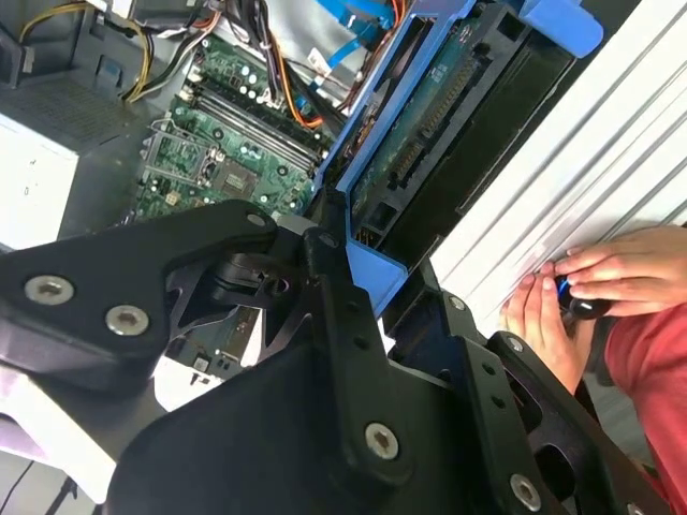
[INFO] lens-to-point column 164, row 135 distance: 42.3cm.
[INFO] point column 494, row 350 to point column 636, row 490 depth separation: 3.5cm.
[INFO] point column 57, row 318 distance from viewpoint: 6.3cm.
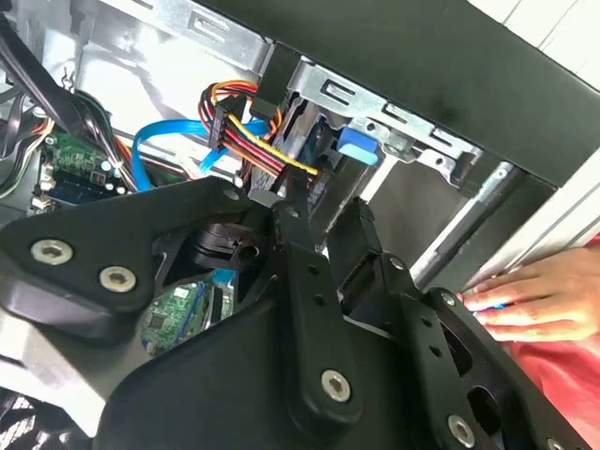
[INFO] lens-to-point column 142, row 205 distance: 8.9cm.
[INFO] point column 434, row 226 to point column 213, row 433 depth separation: 13.5cm.
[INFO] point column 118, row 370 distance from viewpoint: 6.6cm.
